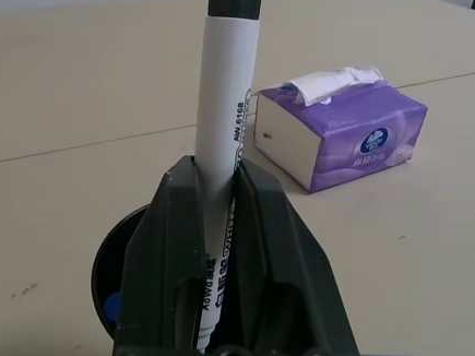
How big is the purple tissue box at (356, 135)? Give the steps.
Physical span ~ 14.7 cm
Edges: (254, 142), (418, 132)
Apparent span = sqrt((418 - 254)**2 + (142 - 132)**2) = 164 px
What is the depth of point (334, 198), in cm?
36.9
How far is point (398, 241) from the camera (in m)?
0.324
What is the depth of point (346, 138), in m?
0.350
